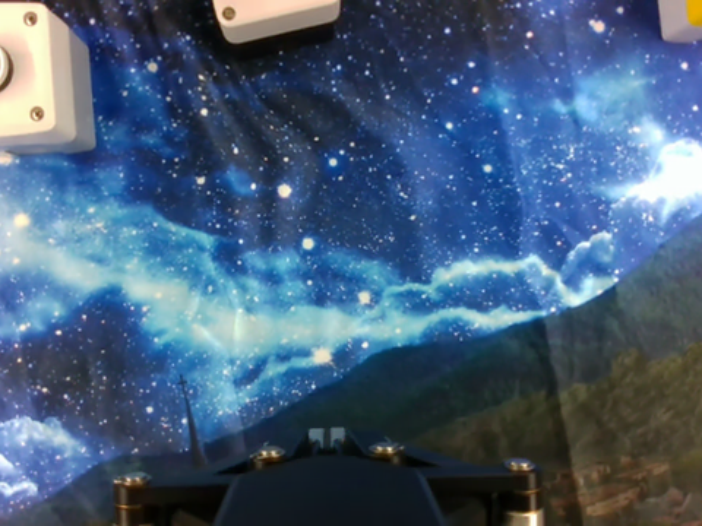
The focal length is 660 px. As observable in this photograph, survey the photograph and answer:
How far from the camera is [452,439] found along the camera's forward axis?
0.441 meters

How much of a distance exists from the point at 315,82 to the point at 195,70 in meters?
0.079

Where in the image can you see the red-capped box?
(275, 18)

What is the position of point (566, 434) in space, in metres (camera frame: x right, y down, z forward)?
(0.144, 0.115, 0.445)

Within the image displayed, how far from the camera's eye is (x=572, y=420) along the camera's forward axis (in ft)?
1.463

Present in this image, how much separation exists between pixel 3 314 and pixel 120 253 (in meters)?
0.086

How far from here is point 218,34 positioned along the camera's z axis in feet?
1.431

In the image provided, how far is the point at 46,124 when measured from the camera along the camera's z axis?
36.5cm

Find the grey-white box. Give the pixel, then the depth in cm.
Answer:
(0, 76), 35.3 cm

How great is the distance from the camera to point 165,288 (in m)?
0.434

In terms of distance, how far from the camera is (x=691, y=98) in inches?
17.88

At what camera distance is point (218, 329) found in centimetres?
43.5

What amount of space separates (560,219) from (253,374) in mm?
230

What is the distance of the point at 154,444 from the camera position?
0.432 meters

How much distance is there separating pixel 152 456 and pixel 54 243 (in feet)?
0.508

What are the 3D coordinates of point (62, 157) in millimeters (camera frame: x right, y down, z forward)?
(-190, -70, 431)
